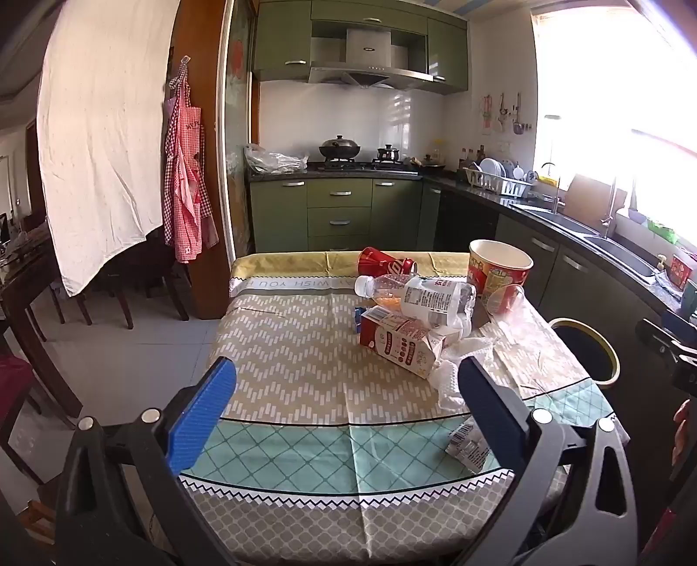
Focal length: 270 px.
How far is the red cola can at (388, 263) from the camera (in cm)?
52.2
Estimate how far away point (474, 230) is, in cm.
133.0
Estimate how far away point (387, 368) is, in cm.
34.4
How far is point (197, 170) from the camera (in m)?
1.066
